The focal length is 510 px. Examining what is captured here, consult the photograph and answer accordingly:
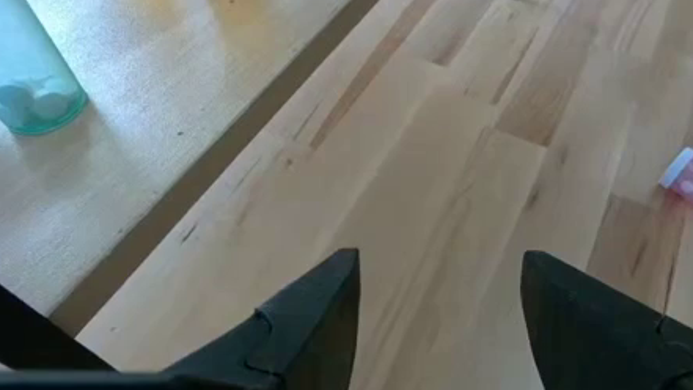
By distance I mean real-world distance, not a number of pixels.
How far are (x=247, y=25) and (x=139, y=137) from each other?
0.179ft

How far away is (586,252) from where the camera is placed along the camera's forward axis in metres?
0.271

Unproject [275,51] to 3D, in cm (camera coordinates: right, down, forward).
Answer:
(-2.2, -4.6, 16.5)

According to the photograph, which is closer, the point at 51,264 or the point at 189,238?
the point at 51,264

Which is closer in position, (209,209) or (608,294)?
(608,294)

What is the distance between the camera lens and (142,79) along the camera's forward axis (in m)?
0.161

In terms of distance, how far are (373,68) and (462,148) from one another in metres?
0.101

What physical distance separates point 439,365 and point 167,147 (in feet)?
0.551

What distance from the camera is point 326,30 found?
171 millimetres

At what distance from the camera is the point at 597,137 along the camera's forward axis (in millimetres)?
318

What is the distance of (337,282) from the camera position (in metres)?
0.087

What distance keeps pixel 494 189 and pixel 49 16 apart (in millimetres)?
232

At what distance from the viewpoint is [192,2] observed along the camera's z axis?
18.5 centimetres

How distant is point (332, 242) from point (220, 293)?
6.5 cm

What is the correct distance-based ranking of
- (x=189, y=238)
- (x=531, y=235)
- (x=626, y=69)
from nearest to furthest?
(x=531, y=235), (x=189, y=238), (x=626, y=69)

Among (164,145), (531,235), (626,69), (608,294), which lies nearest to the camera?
(608,294)

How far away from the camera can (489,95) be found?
35.0 centimetres

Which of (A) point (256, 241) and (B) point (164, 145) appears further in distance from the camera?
(A) point (256, 241)

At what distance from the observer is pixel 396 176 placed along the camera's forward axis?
0.316m

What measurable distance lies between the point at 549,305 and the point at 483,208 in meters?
0.213

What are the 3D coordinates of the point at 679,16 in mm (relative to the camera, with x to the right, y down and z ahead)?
(272, -146, 383)

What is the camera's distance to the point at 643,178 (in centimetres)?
29.5

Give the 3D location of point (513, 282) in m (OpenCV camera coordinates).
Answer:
(0.089, 0.047, 0.266)
